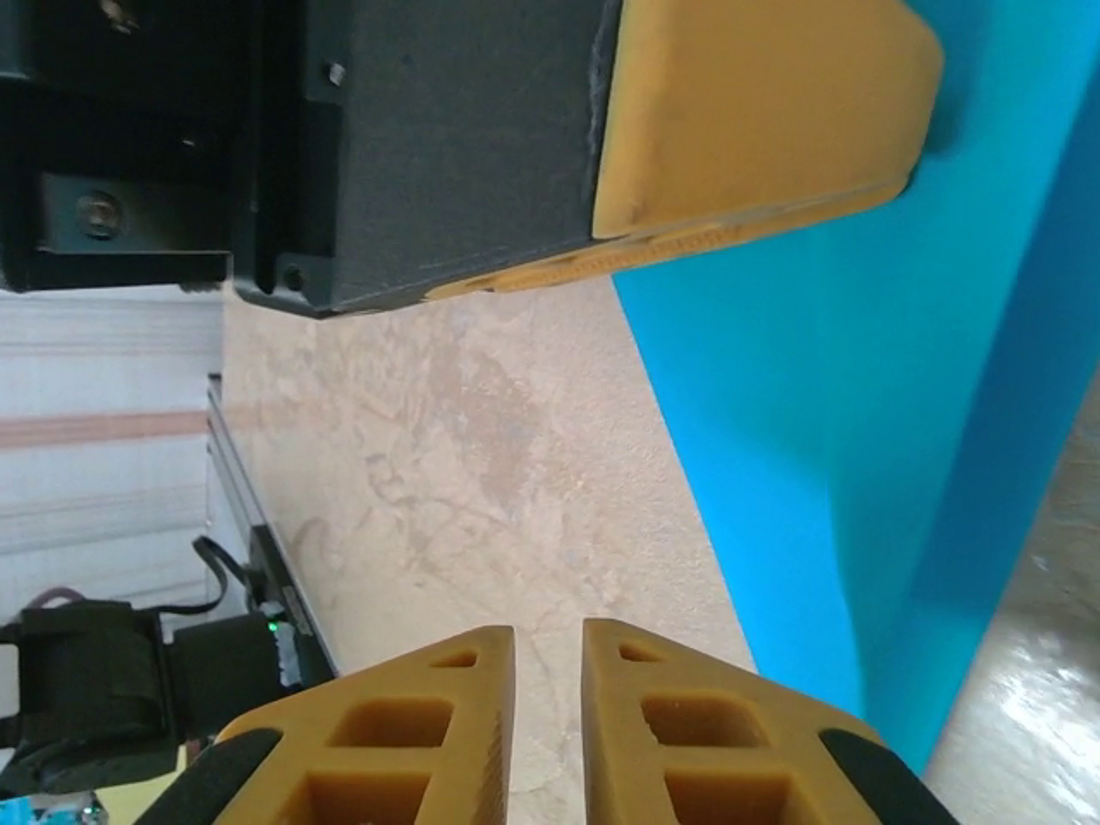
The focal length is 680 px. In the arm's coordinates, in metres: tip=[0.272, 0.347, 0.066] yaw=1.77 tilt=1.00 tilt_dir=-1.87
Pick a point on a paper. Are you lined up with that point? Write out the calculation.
Paper: at (860, 344)
Going straight down, the gripper lands at: (780, 583)
Offset right in the picture ≈ 0.015 m
Offset up in the picture ≈ 0.044 m
Picture right, in the arm's axes = (cos(yaw), sin(yaw)) = (cos(1.77), sin(1.77)) = (-0.198, 0.980)
Picture up, in the arm's axes = (-sin(yaw), cos(yaw)) = (-0.980, -0.198)
Move = offset right * picture right + offset up * picture up = 0.015 * (-0.198, 0.980) + 0.044 * (-0.980, -0.198) = (-0.046, 0.006) m
New position = tip + move = (0.272, 0.347) + (-0.046, 0.006) = (0.226, 0.353) m
Distance to move = sqrt((-0.046)^2 + 0.006^2) = 0.046 m
Lined up (within 0.02 m)? 0.046 >= 0.02, so no
